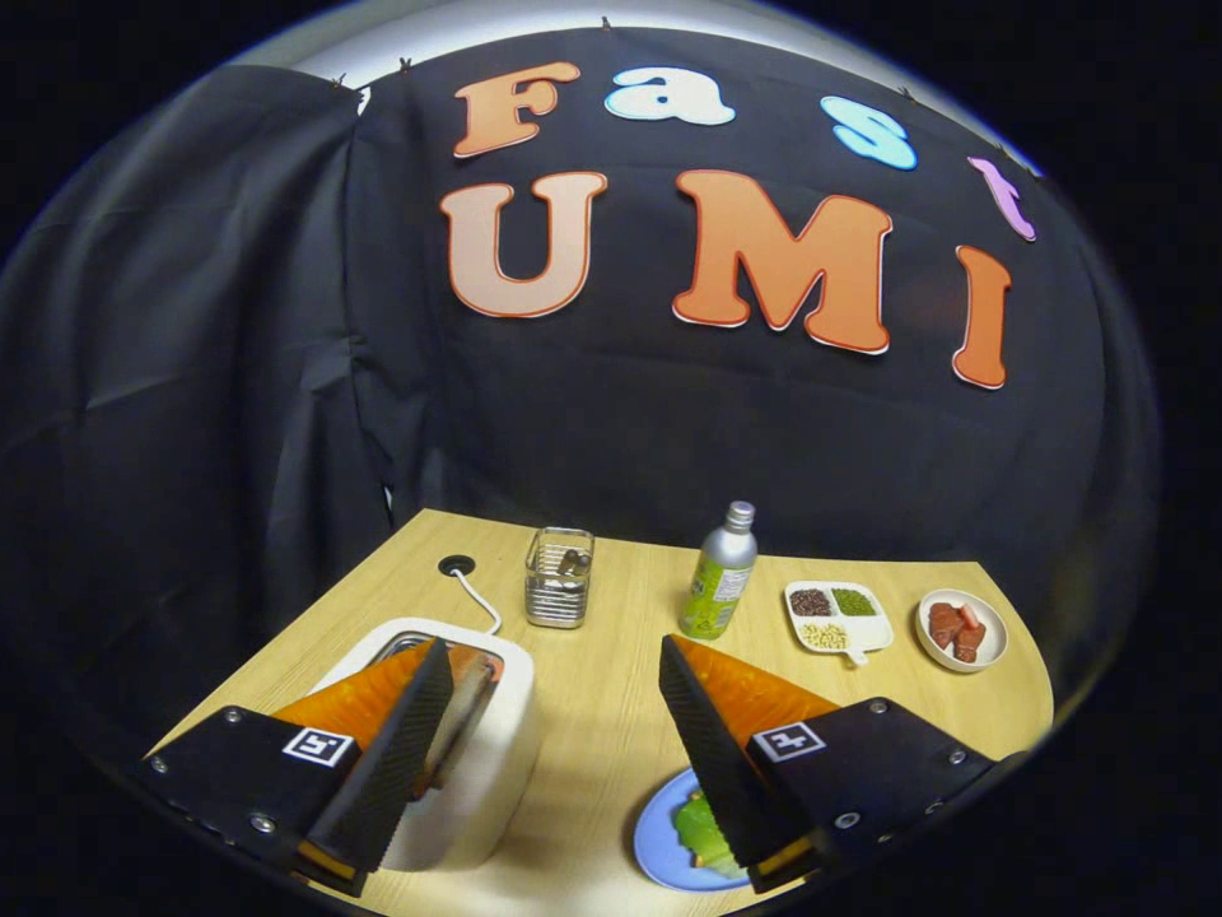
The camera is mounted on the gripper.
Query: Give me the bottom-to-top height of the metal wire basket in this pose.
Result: Around 4.0 inches.
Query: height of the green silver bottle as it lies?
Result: Around 7.2 inches.
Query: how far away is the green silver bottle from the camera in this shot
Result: Around 15.6 inches.
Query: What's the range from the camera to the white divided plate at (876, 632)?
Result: Around 15.5 inches.
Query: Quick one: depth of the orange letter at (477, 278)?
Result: Around 26.6 inches.
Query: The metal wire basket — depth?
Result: Around 18.4 inches.
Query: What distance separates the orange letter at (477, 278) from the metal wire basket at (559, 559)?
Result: Around 23.0 inches.
